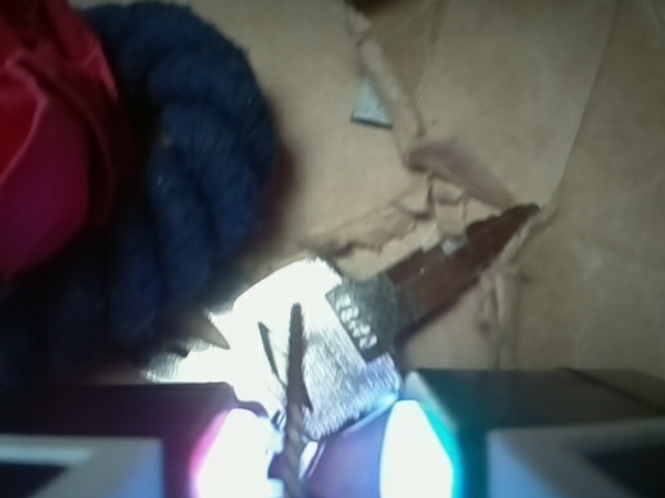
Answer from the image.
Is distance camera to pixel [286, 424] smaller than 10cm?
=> Yep
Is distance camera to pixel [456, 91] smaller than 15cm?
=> Yep
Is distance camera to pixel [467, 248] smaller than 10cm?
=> Yep
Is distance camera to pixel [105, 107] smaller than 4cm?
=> Nope
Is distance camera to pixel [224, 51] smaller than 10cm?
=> Yep
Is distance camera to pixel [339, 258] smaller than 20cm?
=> Yep
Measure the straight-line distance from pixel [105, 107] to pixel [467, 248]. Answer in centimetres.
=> ~6.1cm
